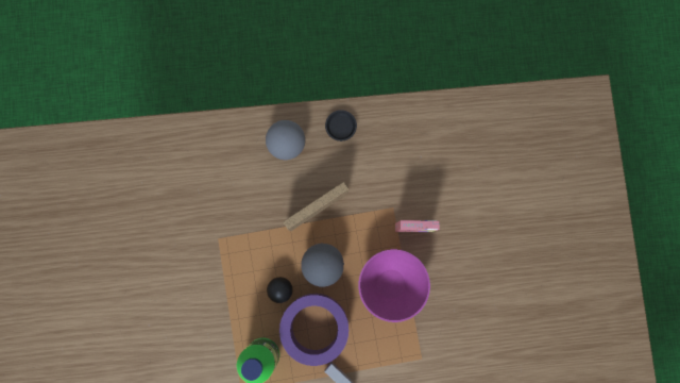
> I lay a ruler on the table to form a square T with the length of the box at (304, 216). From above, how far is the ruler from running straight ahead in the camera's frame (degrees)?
34°
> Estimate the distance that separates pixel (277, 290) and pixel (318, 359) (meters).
0.124 meters
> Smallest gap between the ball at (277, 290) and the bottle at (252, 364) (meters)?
0.062 meters
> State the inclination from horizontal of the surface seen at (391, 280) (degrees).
0°
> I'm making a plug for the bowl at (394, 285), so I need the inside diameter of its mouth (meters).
0.108 meters
